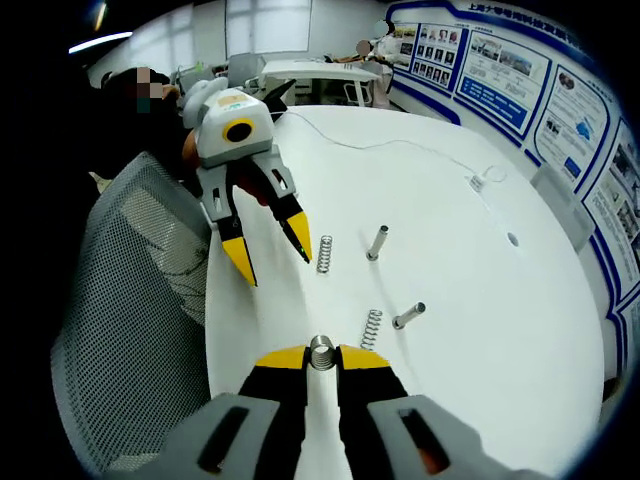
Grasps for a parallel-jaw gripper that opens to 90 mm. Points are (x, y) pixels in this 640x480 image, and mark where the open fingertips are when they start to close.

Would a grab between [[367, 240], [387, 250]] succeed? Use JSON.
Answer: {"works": true}

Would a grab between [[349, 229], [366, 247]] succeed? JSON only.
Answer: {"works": false, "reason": "finger_hits_object"}

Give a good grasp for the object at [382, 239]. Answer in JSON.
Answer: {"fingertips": [[366, 246], [387, 244]]}

